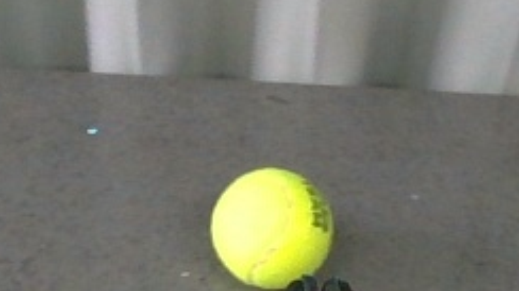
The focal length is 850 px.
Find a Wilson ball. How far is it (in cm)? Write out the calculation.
Pixel: (273, 224)
Edges: (217, 255), (324, 198)
Size in the image = sqrt((324 - 217)^2 + (255 - 198)^2) = 121 px
Actual size ≈ 6.6 cm
Distance = focal length * actual size / size in the image = 850 * 6.6 / 121 = 46.4 cm
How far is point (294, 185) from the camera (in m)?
0.464
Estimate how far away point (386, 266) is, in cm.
50.6
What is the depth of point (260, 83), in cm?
67.4
